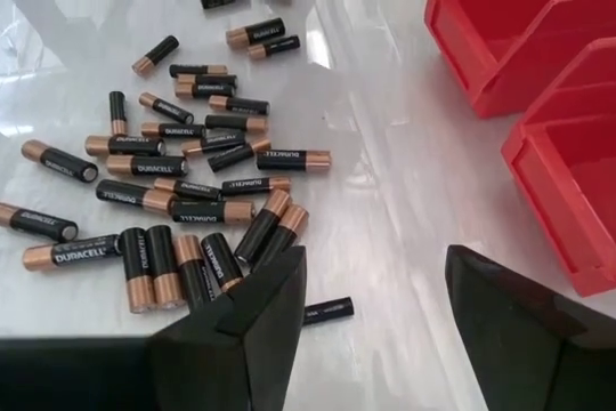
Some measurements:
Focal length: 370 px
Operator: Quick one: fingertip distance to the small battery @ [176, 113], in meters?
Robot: 0.218m
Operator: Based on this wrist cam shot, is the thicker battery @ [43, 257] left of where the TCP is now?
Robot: yes
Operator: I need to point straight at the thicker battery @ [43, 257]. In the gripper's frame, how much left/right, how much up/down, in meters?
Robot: 0.179m to the left, 0.045m down
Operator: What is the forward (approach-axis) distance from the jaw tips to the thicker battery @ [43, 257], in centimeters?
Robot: 8.6cm
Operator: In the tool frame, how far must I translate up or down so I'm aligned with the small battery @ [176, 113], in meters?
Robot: 0.023m up
